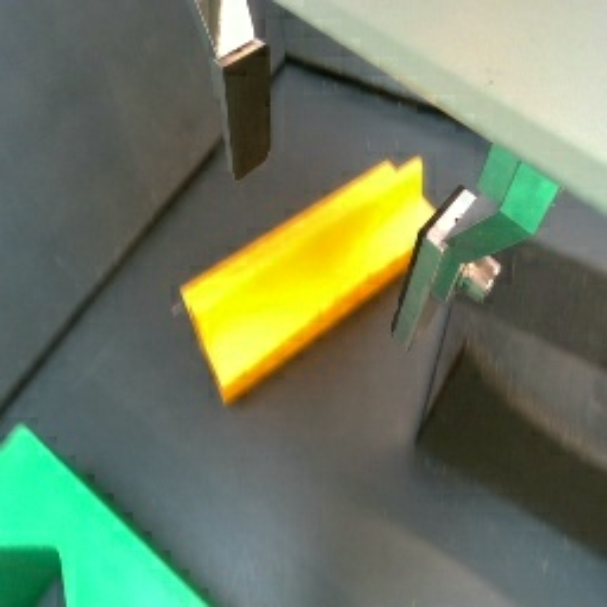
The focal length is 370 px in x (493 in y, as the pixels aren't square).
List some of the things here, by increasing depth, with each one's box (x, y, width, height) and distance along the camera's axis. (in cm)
1. green plastic block: [500, 164, 60, 71]; 8.8 cm
2. green plastic block: [0, 427, 209, 180]; 13.7 cm
3. yellow plastic block: [183, 159, 251, 244]; 19.4 cm

